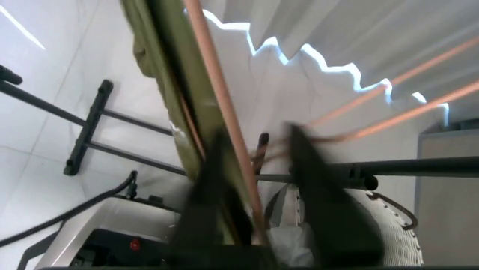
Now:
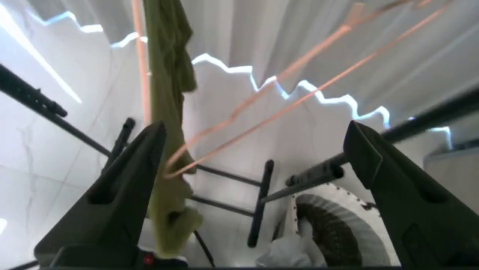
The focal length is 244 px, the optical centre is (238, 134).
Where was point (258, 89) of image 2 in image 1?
[255, 51]
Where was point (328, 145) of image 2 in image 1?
[326, 118]
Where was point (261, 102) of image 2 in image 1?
[258, 66]
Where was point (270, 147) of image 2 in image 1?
[265, 117]
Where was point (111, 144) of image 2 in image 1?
[85, 111]
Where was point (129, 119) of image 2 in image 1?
[105, 81]
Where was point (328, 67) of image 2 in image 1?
[337, 32]
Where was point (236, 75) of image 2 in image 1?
[230, 32]
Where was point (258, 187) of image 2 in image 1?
[251, 162]
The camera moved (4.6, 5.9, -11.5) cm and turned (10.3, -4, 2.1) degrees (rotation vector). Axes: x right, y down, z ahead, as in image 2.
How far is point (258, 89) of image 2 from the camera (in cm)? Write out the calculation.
Match in image 1: (255, 51)
Lens distortion: small
Corrected for the turn = (255, 51) rotated by (-10.3, 4, -2.1) degrees = (269, 96)
Parallax in x = 269 − 258 = 11 px
Pixels from centre = 269 − 238 = 31 px
Depth = (focal length × move right − pixels from centre × move ahead) / parallax = (244 × 4.6 − 31 × (-11.5)) / 11 = (1122.4 − (-356.5)) / 11 = 1478.9 / 11 = 134.4 cm
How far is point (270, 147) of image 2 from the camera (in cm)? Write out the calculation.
Match in image 1: (265, 117)
Lens distortion: small
Corrected for the turn = (265, 117) rotated by (-10.3, 4, -2.1) degrees = (283, 160)
Parallax in x = 283 − 270 = 13 px
Pixels from centre = 283 − 238 = 45 px
Depth = (focal length × move right − pixels from centre × move ahead) / parallax = (244 × 4.6 − 45 × (-11.5)) / 13 = (1122.4 − (-517.5)) / 13 = 1639.9 / 13 = 126.1 cm
